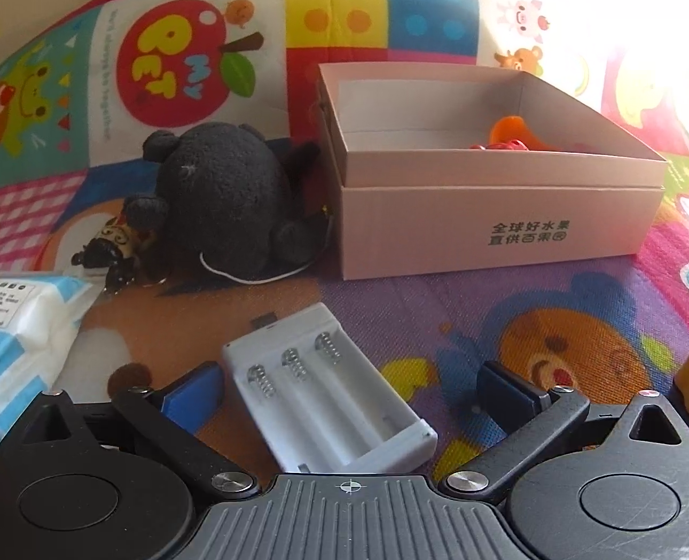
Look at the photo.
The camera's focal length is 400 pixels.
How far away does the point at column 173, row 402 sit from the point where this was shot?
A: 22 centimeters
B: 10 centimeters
B
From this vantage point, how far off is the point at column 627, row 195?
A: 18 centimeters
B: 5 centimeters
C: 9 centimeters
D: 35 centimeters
A
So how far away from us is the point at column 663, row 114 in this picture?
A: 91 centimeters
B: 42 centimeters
B
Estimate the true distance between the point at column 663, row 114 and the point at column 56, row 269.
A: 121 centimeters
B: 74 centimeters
B
